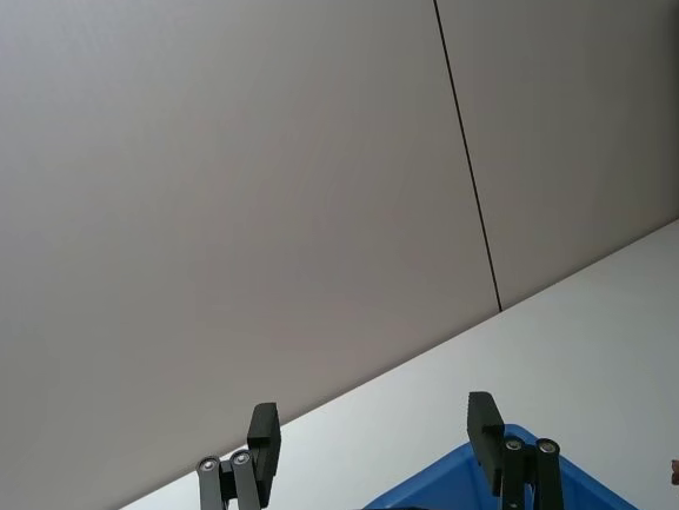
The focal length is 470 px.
camera-to-spot at x=224, y=209 distance: 519 mm
camera-to-spot at x=280, y=405 distance: 582 mm
camera-to-spot at x=321, y=42 distance: 530 mm
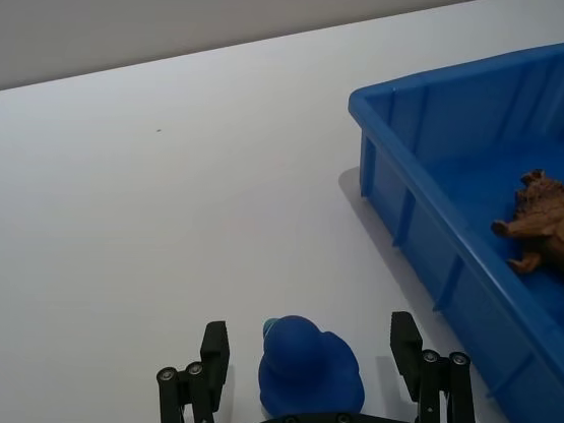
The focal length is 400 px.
camera-to-spot at x=139, y=247 distance: 265 mm
camera-to-spot at x=74, y=6 distance: 388 mm
camera-to-spot at x=270, y=346 distance: 164 mm
